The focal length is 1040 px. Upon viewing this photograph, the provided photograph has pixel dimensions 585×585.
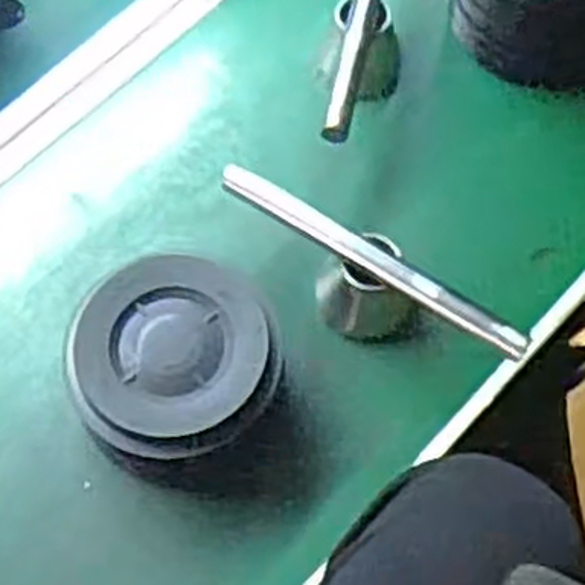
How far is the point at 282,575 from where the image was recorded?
1.959 feet

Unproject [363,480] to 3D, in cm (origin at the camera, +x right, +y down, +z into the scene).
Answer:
(4.2, 11.2, 62.8)

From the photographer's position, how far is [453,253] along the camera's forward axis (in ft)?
2.238

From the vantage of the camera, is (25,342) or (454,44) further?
(454,44)

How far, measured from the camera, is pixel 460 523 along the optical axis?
1.800 feet

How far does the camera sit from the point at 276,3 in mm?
746

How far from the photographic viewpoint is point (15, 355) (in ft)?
2.122

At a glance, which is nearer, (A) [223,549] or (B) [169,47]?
(A) [223,549]

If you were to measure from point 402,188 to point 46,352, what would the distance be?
0.852 ft

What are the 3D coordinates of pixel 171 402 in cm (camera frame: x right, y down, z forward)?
(-6.8, 6.2, 58.4)

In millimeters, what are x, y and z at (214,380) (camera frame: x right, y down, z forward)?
(-44, 49, 583)

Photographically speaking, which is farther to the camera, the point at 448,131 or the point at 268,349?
the point at 448,131

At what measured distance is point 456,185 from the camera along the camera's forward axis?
2.331 ft

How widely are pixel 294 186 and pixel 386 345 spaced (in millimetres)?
122

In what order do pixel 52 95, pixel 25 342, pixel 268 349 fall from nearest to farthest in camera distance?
pixel 268 349, pixel 25 342, pixel 52 95

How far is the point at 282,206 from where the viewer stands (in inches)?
24.53

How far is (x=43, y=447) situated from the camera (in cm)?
62.6

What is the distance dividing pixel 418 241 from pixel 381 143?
78 mm

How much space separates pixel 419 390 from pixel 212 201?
183 mm

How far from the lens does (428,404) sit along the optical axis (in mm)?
669

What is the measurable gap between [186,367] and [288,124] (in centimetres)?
21.1

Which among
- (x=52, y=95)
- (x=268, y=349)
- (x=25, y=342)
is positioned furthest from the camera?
(x=52, y=95)

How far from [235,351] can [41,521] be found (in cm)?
15.5
